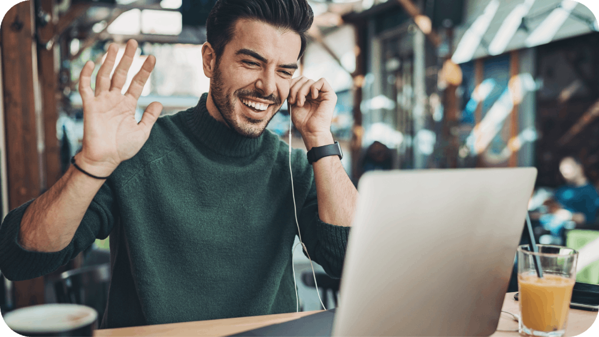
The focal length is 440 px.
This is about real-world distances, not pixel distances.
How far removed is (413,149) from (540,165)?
94.8 inches

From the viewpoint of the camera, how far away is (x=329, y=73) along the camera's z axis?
1018cm

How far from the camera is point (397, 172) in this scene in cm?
54

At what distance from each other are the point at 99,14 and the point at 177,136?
30.4ft

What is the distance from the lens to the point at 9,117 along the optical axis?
2752 millimetres

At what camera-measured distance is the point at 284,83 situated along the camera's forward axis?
1288mm

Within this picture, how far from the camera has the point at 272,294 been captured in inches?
49.9

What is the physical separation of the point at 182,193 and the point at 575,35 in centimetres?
496

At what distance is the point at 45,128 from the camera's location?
5051mm

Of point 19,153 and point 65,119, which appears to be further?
point 65,119

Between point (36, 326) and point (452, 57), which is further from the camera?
point (452, 57)

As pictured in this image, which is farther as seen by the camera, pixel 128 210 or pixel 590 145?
pixel 590 145

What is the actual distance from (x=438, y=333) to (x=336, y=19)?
8924mm

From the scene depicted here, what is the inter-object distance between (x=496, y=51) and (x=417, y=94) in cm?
169

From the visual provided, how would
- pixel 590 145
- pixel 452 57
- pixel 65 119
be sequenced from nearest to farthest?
pixel 590 145, pixel 452 57, pixel 65 119

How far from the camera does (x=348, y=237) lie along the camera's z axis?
1.19 meters

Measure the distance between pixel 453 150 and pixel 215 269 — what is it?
5026 mm

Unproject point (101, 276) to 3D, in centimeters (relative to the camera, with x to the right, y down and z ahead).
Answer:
(-74, 40, 164)

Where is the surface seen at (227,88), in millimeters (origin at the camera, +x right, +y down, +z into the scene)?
(-205, -228, 1263)

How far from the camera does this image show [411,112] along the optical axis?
24.4ft

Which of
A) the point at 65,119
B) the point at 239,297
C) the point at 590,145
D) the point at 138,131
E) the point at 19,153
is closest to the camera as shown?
the point at 138,131

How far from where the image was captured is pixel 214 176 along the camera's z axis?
1254mm

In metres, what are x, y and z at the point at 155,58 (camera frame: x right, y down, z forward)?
(-0.34, -0.26, 1.03)
